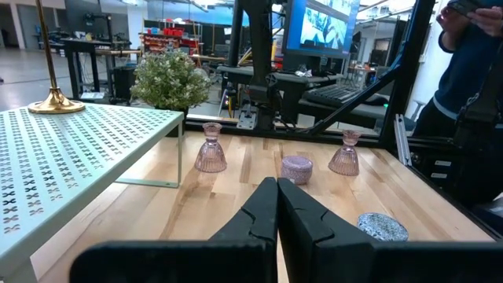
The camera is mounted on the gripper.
forward distance from fingertips along the gripper's axis to the small patterned jar located at (297, 165) (millimeters)	327
the gold candle stick holder located at (56, 104) horizontal side vs hand	left
estimated depth of the gold candle stick holder located at (56, 104) (millimeters)	353
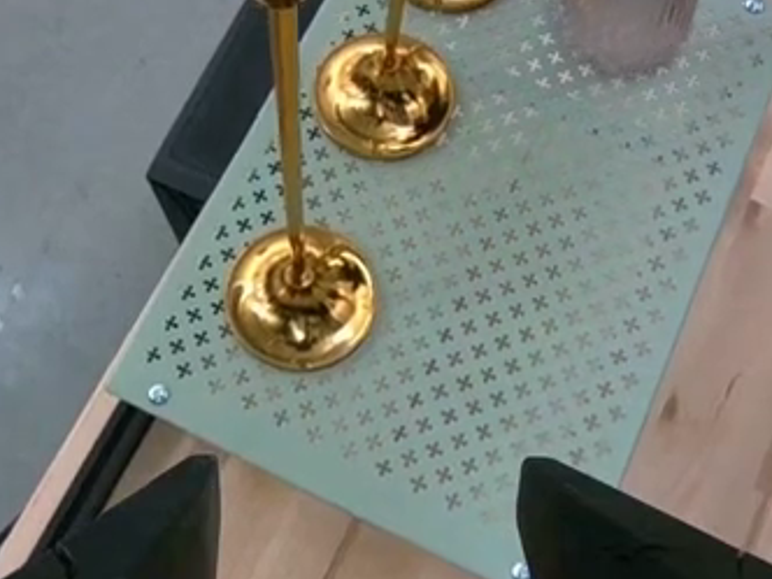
forward distance from fingertips along the gripper's axis to the gold candle stick holder located at (387, 94) (millimeters)	273
the gold candle stick holder located at (387, 94) horizontal side vs hand	right
